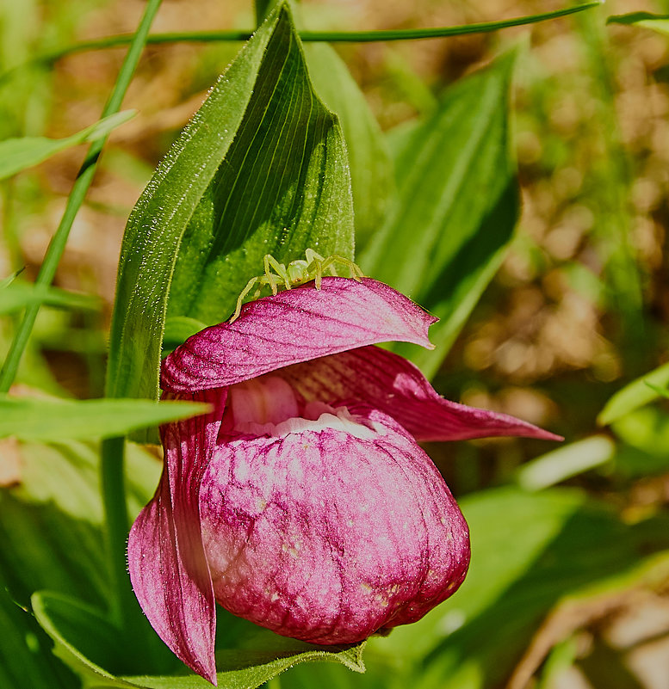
please estimate depth for the green leaf near (450, 206)
(in centimetres) Digits only.
24
Tell me the distance between the camera and the green spider. (in centimetres) Digits only.
17
The lady's slipper orchid flower near (304, 476) and the surface at (559, 459): how much farther off is the second one? (in centimetres) Digits only.
13
Which of the surface at (380, 476) and the orchid stem near (115, 527) is at the front, depth-wise?
surface at (380, 476)
Estimate the camera's range to the pink petal near (179, 543). (in centimetres) Digits only.
16
What depth would a depth sensor at the camera report for the surface at (116, 476)? (in centimetres) Digits only.
18
Please estimate how far the lady's slipper orchid flower near (304, 476) lies from the green spider near (295, 274). (in centimetres) Digits only.
3
